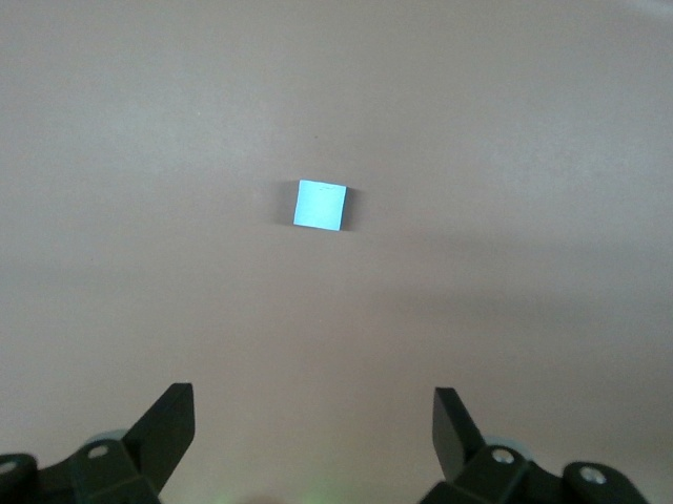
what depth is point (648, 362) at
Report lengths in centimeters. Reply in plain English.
Point (648, 362) lies at roughly 64.4 cm from the camera.

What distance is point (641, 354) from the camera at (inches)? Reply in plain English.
In this image, the depth of point (641, 354) is roughly 25.3 in.

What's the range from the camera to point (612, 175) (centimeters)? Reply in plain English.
Seen from the camera, point (612, 175) lies at a depth of 59.4 cm.

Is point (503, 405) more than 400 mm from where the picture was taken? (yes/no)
Yes

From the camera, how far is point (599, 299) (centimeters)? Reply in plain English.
In camera coordinates, point (599, 299) has a depth of 62.6 cm.

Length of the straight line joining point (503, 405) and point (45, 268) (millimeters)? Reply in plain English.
Going straight from point (503, 405) to point (45, 268) covers 743 mm.

